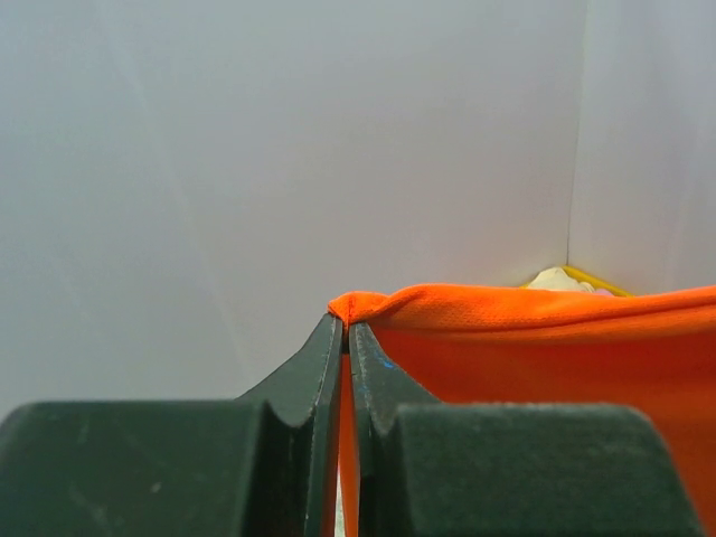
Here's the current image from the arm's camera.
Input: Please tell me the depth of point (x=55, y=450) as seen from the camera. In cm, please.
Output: 3.1
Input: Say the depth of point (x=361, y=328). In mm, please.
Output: 128
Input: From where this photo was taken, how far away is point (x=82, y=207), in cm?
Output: 61.9
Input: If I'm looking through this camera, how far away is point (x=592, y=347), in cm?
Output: 16.2
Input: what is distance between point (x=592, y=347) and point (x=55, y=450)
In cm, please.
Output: 17.2
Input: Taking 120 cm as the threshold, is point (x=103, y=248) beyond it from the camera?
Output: no
